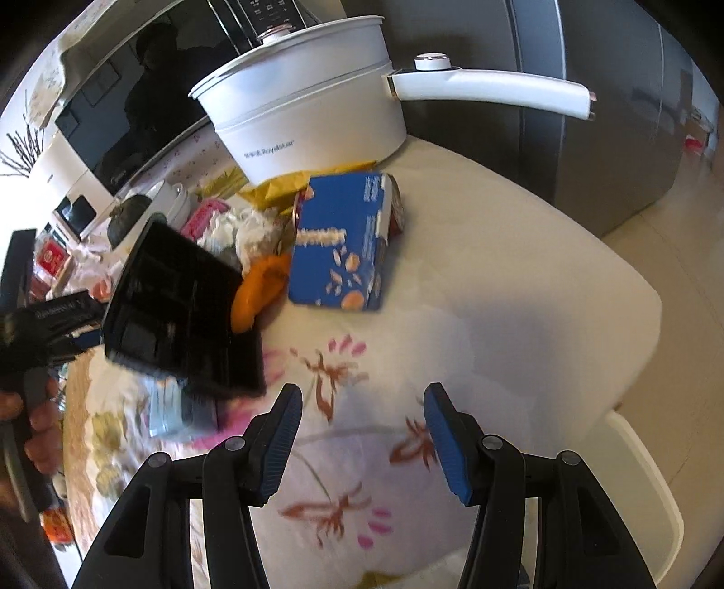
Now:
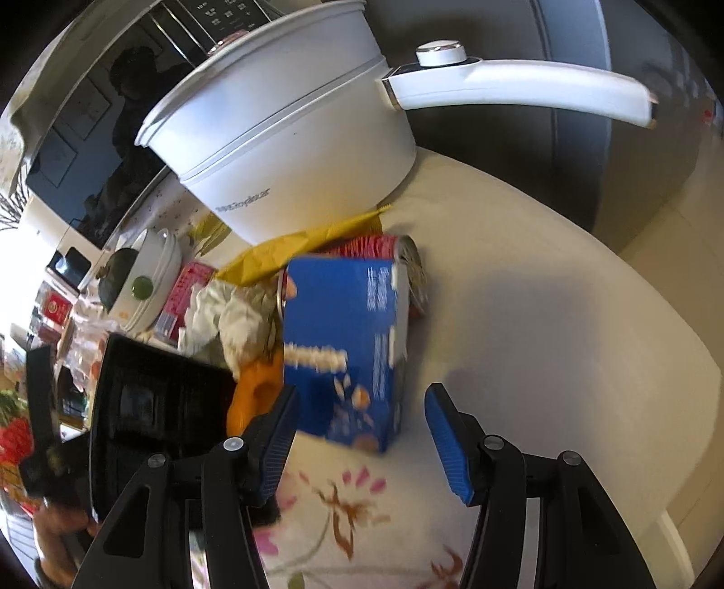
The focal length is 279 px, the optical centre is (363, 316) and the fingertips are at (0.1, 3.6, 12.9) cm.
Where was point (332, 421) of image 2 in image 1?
[328, 285]
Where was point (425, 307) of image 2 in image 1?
[403, 226]
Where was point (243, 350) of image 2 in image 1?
[257, 247]
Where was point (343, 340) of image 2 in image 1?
[344, 222]
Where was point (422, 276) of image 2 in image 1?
[402, 206]
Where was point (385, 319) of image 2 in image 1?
[375, 206]
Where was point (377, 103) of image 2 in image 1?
[381, 92]
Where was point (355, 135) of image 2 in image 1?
[362, 112]
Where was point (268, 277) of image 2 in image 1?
[286, 199]
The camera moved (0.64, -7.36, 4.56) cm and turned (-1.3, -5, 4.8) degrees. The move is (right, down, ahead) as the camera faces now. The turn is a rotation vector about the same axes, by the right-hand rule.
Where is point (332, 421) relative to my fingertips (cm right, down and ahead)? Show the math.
Same point in image 1: (328, 285)
Lens distortion: small
Corrected for the turn = (328, 285) rotated by (1.3, 5, -4.8) degrees = (350, 281)
Disparity in y = 281 - 421 = -140 px
Pixels from centre = 281 - 316 = -35 px
Depth = (focal length * move down - pixels from centre * move ahead) / disparity = (279 * (-7.36) - (-35) * 4.56) / (-140) = (-2053.44 - (-159.6)) / (-140) = -1893.84 / (-140) = 13.5 cm
Right of the camera ~ -1.6 cm
Down from the camera ~ 5.4 cm
From the fingertips = (right, down, depth) - fingertips = (-1.6, 5.4, 13.5) - (0.1, 3.6, 12.9) = (-1.7, 1.8, 0.6) cm
Is that point where the fingertips would close? no
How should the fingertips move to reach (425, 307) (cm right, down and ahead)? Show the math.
Same point in image 1: (403, 226)
Lens distortion: small
Corrected for the turn = (403, 226) rotated by (1.3, 5, -4.8) degrees = (420, 213)
Disparity in y = 213 - 307 = -94 px
Pixels from centre = 213 - 316 = -103 px
Depth = (focal length * move down - pixels from centre * move ahead) / disparity = (279 * (-7.36) - (-103) * 4.56) / (-94) = (-2053.44 - (-469.68)) / (-94) = -1583.76 / (-94) = 16.8 cm
Right of the camera = (x - centre x) * depth / focal length = (425 - 363) * 16.8 / 279 = 3.7 cm
Down from the camera = (y - centre y) * depth / focal length = (307 - 316) * 16.8 / 279 = -0.5 cm
From the fingertips = (right, down, depth) - fingertips = (3.7, -0.5, 16.8) - (0.1, 3.6, 12.9) = (3.6, -4.1, 3.9) cm
Is that point where the fingertips would close? no
